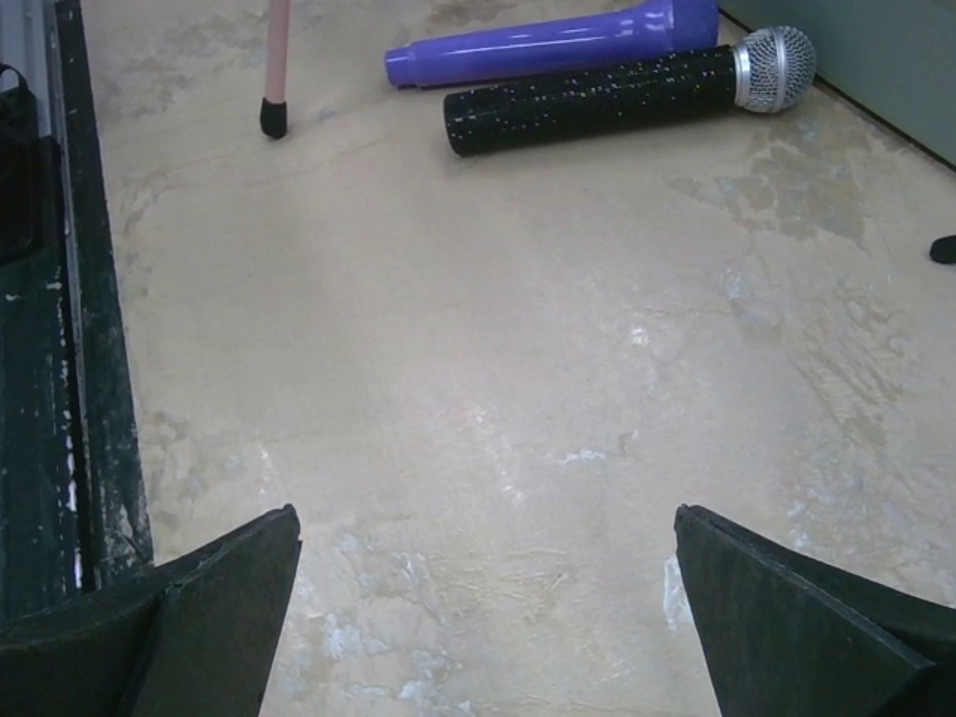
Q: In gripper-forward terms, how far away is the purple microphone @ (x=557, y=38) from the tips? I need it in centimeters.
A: around 39.7cm
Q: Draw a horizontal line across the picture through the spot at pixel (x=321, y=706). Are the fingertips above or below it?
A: above
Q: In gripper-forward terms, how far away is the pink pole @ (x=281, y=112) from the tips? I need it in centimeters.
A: around 39.8cm
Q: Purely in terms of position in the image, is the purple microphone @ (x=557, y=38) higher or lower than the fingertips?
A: higher
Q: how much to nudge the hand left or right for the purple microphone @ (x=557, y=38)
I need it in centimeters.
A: right by 5.0cm
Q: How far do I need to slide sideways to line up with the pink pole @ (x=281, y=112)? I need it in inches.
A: left by 6.0in
